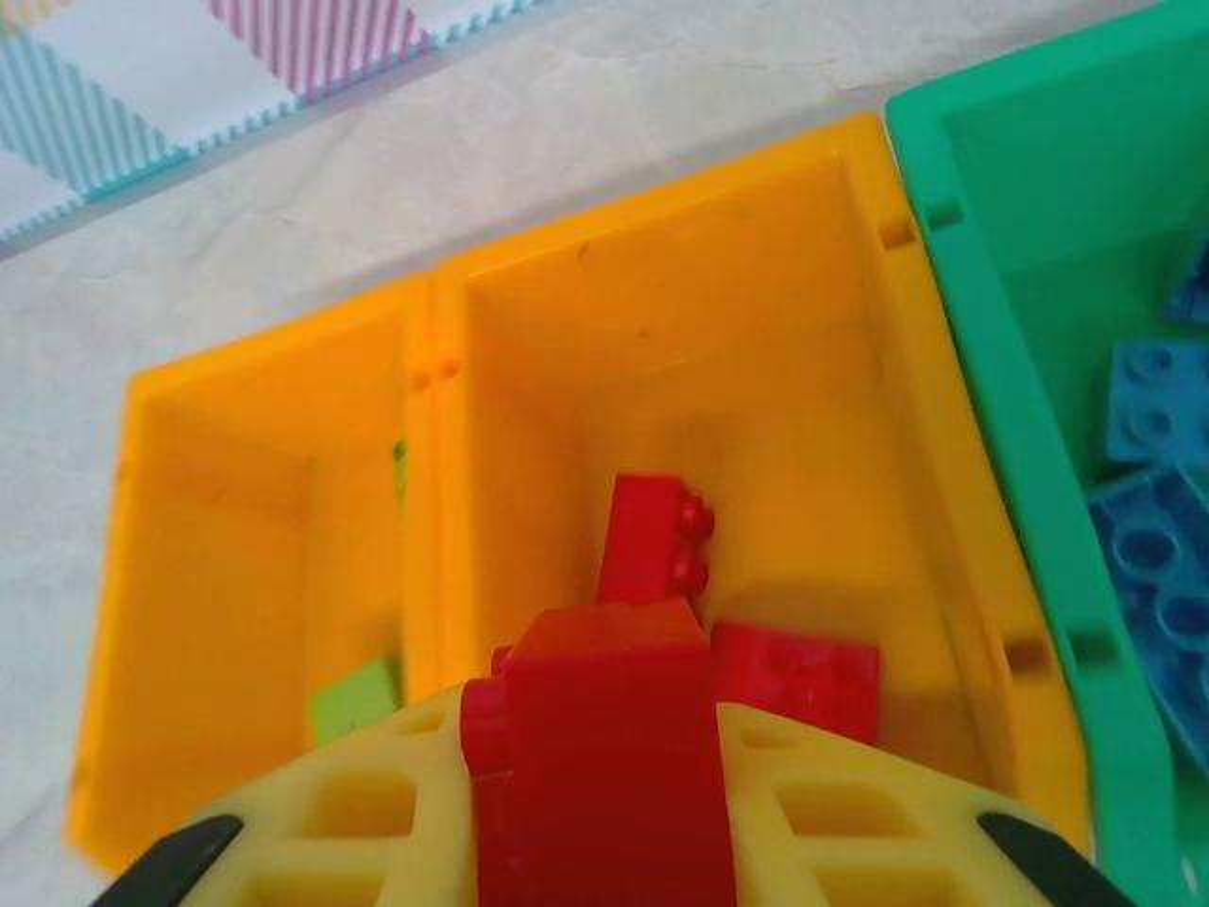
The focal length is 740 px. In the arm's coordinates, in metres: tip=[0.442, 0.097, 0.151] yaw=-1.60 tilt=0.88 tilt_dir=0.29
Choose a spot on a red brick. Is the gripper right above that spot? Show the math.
Red brick: pixel (605, 730)
Where the gripper would land: (775, 737)
Offset right in the image ≈ 0.013 m, after correcting for the viewing angle (in raw pixels, the point is left of the landing spot)
Offset up in the image ≈ 0.000 m
Image right, in the arm's axes = (cos(yaw), sin(yaw)) = (cos(-1.60), sin(-1.60)) = (-0.029, -1.000)
Image up, in the arm's axes = (-sin(yaw), cos(yaw)) = (1.000, -0.029)
Move = offset right × image right + offset up × image up = 0.013 × (-0.029, -1.000) + 0.000 × (1.000, -0.029) = (0.000, -0.013) m
Goal = tip + move = (0.442, 0.097) + (0.000, -0.013) = (0.442, 0.084) m
Distance to move = √(0.000² + (-0.013)²) = 0.013 m
Lined up (within 0.02 m)? 0.013 < 0.02, so yes
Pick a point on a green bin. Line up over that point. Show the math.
Green bin: pixel (1058, 191)
Where the gripper would land: (775, 737)
Offset right in the image ≈ 0.089 m
Offset up in the image ≈ 0.127 m
Image right, in the arm's axes = (cos(yaw), sin(yaw)) = (cos(-1.60), sin(-1.60)) = (-0.029, -1.000)
Image up, in the arm's axes = (-sin(yaw), cos(yaw)) = (1.000, -0.029)
Move = offset right × image right + offset up × image up = 0.089 × (-0.029, -1.000) + 0.127 × (1.000, -0.029) = (0.124, -0.093) m
Goal = tip + move = (0.442, 0.097) + (0.124, -0.093) = (0.566, 0.004) m
Distance to move = √(0.124² + (-0.093)²) = 0.155 m
Lined up before the move (within 0.02 m)? 0.155 ≥ 0.02, so no
